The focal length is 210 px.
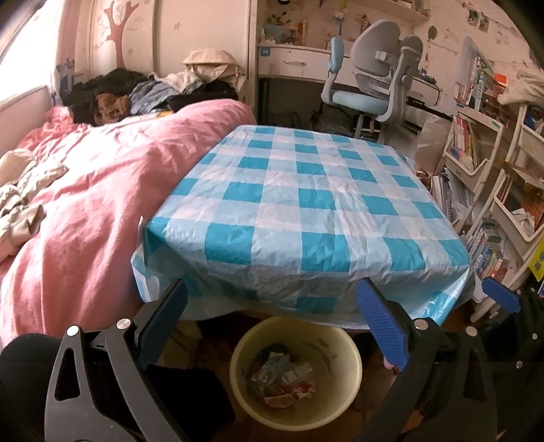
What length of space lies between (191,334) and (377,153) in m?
0.620

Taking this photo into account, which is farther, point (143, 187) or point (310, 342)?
point (310, 342)

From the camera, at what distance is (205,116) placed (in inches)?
21.47

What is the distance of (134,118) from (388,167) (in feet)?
2.942

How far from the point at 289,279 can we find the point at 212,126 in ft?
1.515

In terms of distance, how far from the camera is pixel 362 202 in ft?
1.037

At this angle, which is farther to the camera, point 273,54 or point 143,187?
point 273,54

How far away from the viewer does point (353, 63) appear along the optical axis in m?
0.645

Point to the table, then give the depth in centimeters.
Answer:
(306, 190), 33.1 centimeters

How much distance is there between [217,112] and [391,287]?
2.144 ft

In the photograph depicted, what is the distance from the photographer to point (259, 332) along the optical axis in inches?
12.63

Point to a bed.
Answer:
[85,203]

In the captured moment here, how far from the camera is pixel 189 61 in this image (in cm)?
80.1

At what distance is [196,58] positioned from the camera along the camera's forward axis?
78.1cm

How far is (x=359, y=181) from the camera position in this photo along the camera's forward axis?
1.218 ft

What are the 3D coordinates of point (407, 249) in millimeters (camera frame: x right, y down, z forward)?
(179, 36, 230)

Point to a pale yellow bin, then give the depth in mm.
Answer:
[346, 380], 275 mm

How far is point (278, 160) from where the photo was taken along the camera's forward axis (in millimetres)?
412

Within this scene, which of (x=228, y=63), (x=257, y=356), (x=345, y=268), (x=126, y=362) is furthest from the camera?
(x=228, y=63)

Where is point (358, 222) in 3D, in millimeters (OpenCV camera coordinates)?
(122, 1, 274)
